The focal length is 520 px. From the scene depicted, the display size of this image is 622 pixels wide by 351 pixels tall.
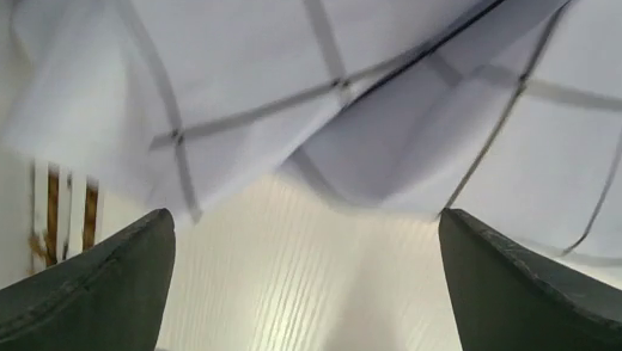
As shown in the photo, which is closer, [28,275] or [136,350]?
[136,350]

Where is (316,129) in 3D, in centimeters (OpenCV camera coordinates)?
(0.2, -2.1, 23.6)

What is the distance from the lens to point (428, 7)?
22.9 cm

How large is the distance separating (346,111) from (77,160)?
0.449ft

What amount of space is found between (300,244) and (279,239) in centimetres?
1.5

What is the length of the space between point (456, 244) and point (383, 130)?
108 mm

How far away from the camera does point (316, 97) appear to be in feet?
0.758

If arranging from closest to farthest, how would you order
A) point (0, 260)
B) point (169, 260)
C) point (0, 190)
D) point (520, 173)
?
point (169, 260), point (520, 173), point (0, 190), point (0, 260)

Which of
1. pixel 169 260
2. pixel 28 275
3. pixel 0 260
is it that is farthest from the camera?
pixel 28 275

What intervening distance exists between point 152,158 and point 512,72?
0.168 metres

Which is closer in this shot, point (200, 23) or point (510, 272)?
point (510, 272)

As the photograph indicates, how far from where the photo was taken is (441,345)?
0.386m

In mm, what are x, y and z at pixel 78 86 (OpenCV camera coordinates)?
(-112, -43, 245)

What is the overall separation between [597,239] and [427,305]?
0.136 m

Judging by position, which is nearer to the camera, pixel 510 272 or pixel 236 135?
pixel 510 272

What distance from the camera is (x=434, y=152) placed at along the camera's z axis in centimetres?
21.3

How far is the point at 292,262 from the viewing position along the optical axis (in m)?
0.351

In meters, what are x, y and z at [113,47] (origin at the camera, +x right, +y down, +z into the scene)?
(-0.092, -0.060, 0.236)

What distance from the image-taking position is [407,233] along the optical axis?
33.6 centimetres

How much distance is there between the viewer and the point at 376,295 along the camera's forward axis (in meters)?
0.363

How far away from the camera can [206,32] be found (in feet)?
0.741

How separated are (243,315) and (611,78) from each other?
27.8 cm

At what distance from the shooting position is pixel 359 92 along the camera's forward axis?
234 millimetres
